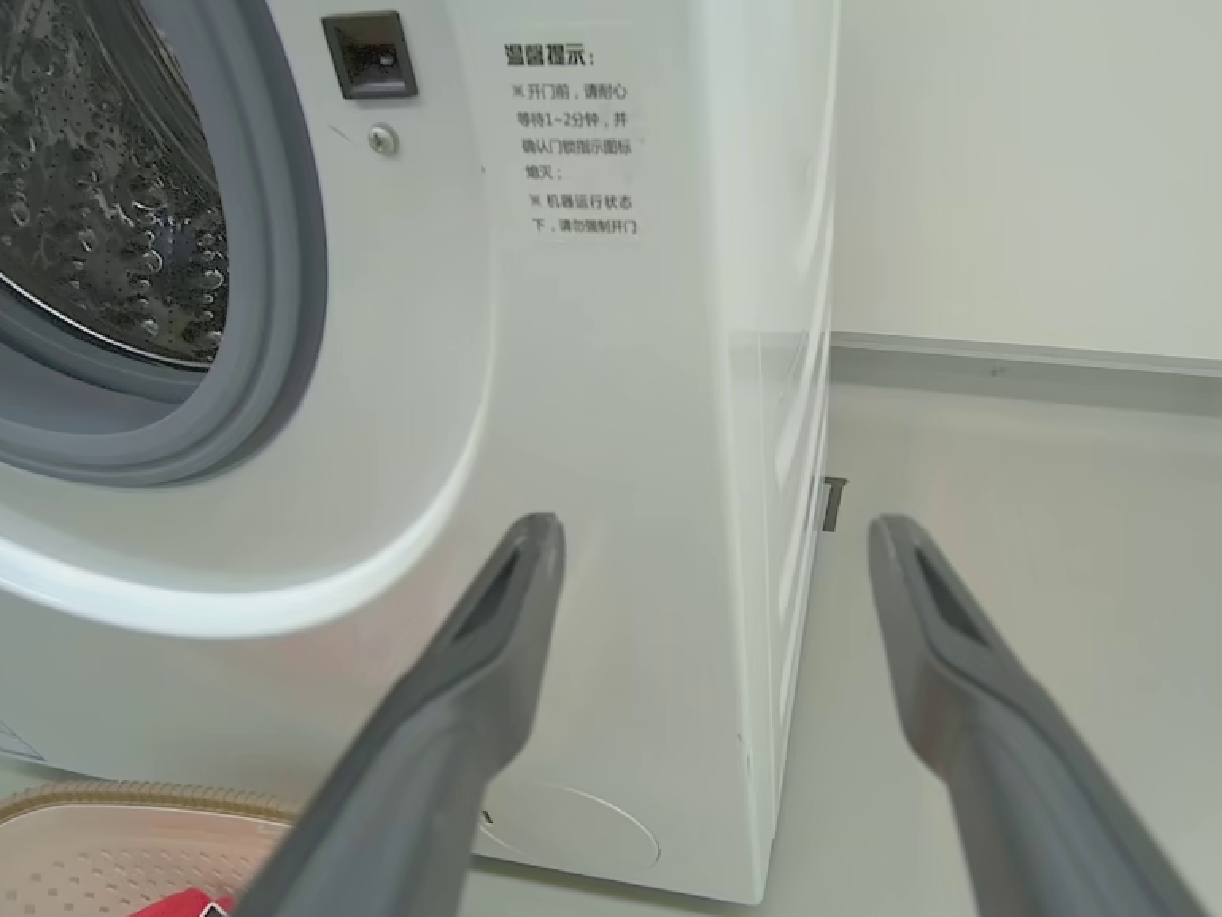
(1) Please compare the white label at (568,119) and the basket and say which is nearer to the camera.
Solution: white label
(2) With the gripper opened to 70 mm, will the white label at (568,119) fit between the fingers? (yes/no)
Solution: yes
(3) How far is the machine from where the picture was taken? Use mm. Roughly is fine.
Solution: 243
